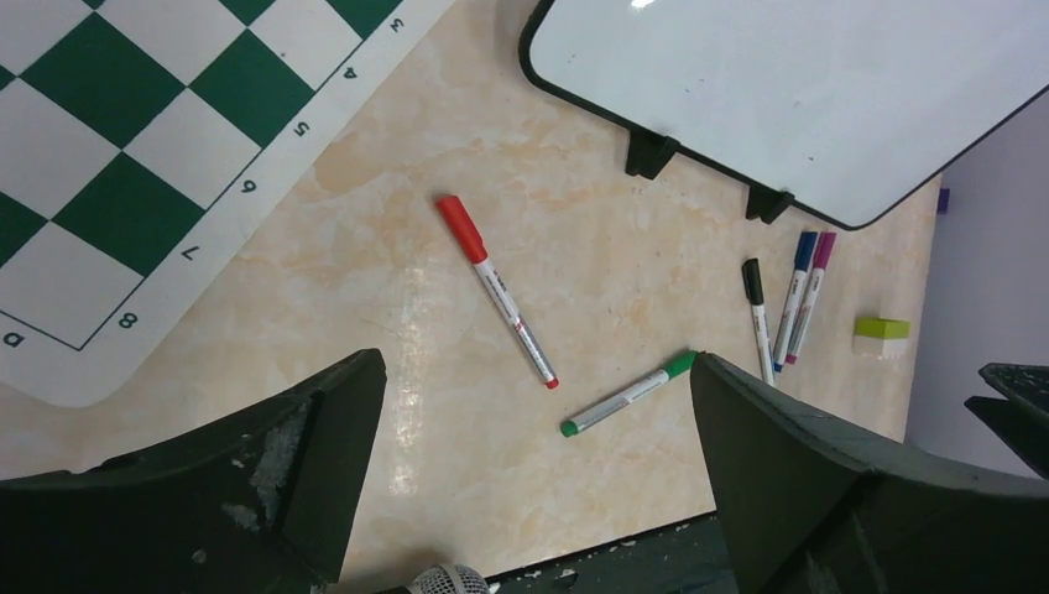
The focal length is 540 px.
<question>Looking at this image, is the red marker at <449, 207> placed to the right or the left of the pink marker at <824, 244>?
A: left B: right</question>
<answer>A</answer>
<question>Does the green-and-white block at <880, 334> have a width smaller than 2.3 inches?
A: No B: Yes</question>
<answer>B</answer>
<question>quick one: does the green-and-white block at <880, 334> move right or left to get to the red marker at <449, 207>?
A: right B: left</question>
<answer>B</answer>
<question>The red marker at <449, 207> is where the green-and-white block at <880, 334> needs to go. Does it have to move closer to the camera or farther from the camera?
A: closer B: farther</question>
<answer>A</answer>
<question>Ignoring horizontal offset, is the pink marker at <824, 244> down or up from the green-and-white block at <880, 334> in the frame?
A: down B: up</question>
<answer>B</answer>
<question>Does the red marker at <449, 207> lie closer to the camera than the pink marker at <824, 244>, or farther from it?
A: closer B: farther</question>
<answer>A</answer>
